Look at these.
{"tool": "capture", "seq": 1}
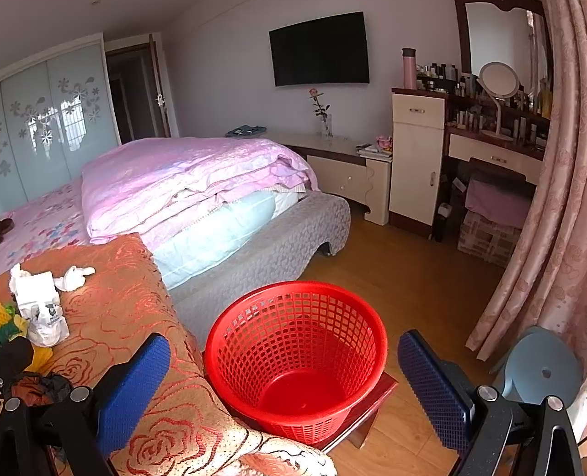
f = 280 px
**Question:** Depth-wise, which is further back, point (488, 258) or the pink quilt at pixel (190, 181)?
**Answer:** point (488, 258)

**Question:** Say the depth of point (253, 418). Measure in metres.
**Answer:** about 0.22 m

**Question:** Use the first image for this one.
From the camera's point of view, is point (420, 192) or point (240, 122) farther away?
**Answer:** point (240, 122)

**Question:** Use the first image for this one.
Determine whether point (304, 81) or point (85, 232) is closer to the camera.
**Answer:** point (85, 232)

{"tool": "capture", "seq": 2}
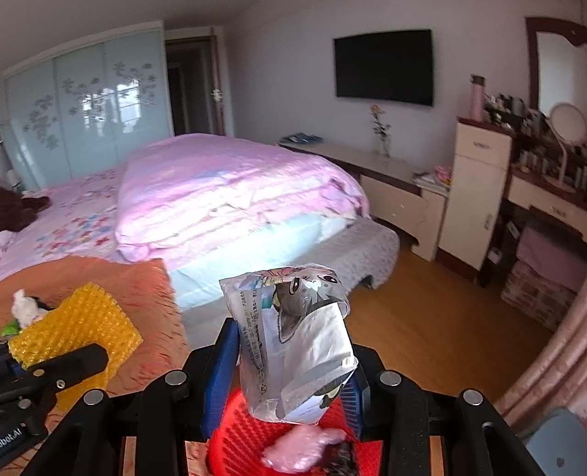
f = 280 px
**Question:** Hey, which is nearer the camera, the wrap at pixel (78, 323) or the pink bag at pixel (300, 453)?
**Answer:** the wrap

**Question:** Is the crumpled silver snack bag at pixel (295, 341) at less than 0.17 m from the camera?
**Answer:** yep

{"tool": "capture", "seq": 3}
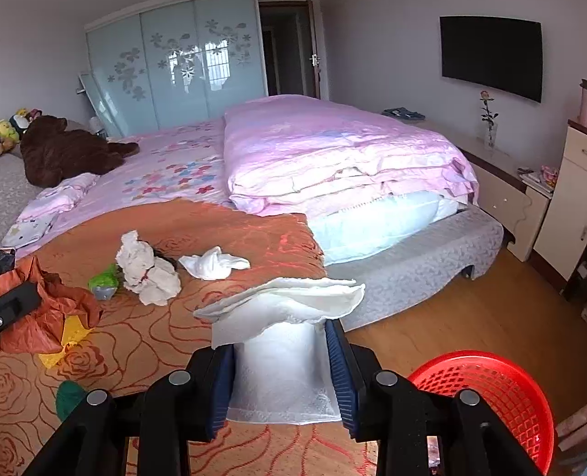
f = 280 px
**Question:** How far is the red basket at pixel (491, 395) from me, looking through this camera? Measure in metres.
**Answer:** about 0.24 m

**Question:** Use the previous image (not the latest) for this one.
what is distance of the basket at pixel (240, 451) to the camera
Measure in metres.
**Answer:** about 0.26 m

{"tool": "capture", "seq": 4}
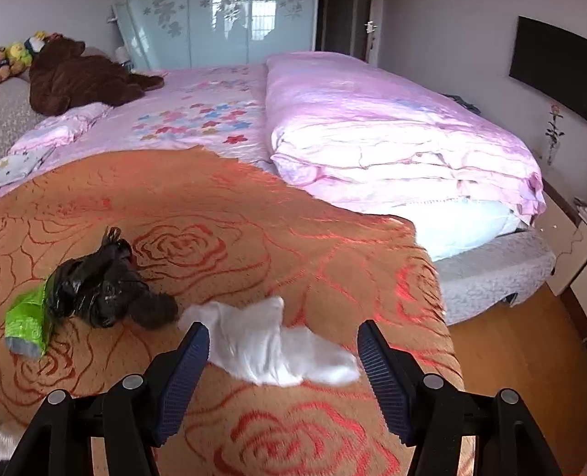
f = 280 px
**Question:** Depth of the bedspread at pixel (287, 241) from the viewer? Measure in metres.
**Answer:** about 0.20 m

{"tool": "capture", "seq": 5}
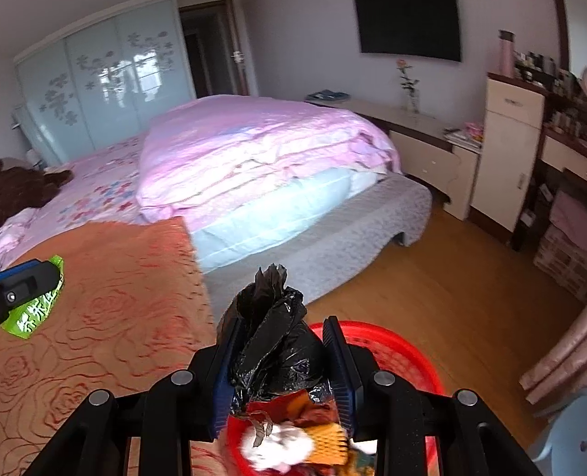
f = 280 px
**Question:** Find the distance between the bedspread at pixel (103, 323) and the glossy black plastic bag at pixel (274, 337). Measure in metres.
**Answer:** about 0.28 m

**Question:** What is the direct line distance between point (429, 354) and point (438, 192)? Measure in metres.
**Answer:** about 1.08 m

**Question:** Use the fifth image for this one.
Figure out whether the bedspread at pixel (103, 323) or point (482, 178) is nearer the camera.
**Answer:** the bedspread at pixel (103, 323)

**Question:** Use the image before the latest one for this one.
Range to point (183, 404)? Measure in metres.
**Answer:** about 0.08 m

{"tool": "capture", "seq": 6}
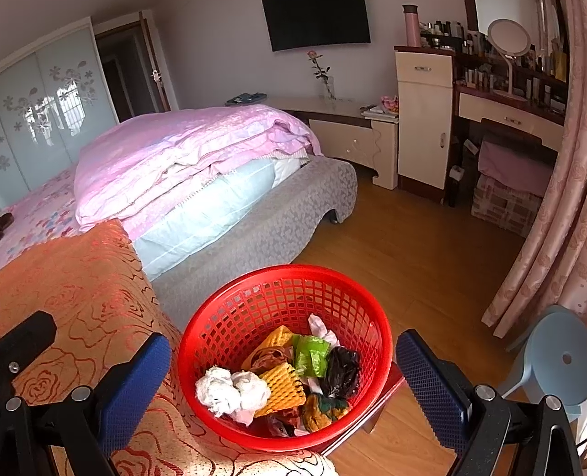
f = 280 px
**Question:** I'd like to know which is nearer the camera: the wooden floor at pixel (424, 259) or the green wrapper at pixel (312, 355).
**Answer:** the green wrapper

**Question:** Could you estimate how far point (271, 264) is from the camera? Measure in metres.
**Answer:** about 1.01 m

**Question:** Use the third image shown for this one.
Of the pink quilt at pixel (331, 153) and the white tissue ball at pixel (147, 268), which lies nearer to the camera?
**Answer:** the white tissue ball

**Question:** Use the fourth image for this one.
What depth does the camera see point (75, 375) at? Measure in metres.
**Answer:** about 0.10 m

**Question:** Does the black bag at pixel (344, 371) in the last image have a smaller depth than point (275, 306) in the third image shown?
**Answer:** nope

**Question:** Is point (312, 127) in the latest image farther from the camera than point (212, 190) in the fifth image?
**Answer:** yep

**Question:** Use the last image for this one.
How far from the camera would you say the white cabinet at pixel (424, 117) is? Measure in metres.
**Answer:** about 1.14 m

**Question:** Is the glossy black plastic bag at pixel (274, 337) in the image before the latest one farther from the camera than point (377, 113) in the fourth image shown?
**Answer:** nope

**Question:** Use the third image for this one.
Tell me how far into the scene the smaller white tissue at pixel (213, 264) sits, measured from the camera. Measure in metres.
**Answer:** about 0.30 m

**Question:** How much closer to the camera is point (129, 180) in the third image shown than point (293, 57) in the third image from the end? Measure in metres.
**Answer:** 0.24 m

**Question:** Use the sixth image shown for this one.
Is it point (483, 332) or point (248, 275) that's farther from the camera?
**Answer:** point (483, 332)

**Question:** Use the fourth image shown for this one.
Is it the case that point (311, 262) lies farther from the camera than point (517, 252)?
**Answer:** nope

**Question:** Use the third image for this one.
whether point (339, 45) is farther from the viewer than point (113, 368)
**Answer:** yep

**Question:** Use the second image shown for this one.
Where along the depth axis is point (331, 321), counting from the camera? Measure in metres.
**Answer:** about 0.09 m

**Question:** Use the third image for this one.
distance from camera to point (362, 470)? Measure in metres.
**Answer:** about 0.14 m

